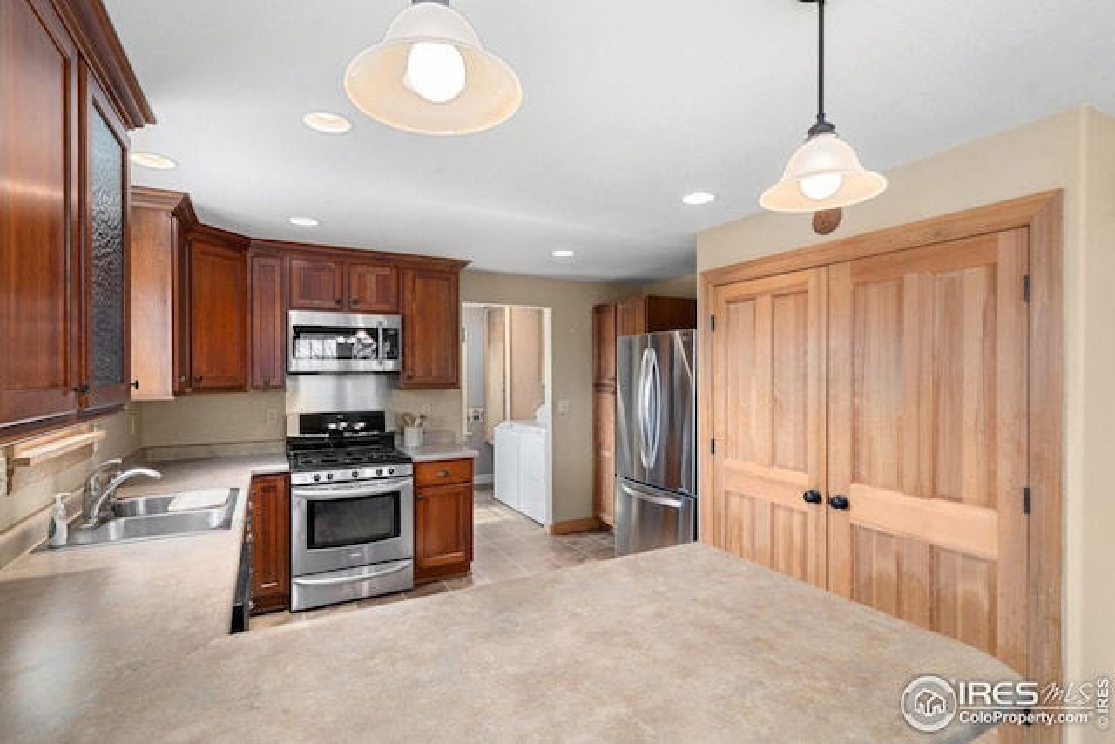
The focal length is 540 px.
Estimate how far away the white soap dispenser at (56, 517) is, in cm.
187.5
